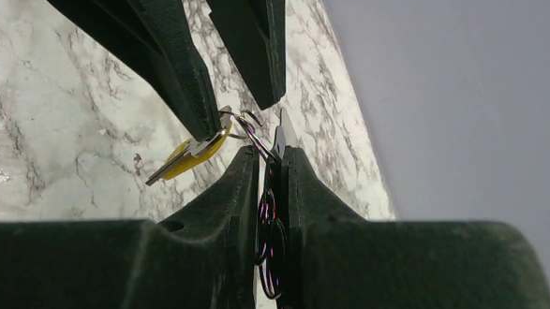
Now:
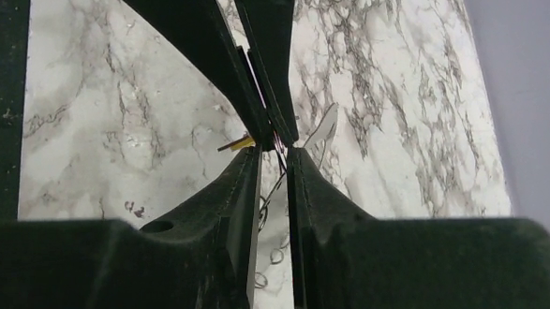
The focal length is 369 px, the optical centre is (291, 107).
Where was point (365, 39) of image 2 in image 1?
hidden
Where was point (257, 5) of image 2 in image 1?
moved
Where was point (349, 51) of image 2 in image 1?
[233, 72]
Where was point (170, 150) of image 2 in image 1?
[50, 181]
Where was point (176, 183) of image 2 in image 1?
[61, 215]
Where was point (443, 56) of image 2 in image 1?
[319, 73]
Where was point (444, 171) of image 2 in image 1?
[330, 175]
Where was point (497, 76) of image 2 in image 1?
[364, 88]
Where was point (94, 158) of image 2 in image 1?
out of view
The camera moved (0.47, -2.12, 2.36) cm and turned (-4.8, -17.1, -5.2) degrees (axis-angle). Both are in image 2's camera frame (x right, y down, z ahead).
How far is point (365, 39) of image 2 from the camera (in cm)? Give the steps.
In image 1: hidden, so can't triangulate
Depth by eye ~ 55.6 cm
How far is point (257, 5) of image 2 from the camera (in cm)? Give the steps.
In image 1: it moved, so can't triangulate
Depth by eye ~ 10.3 cm
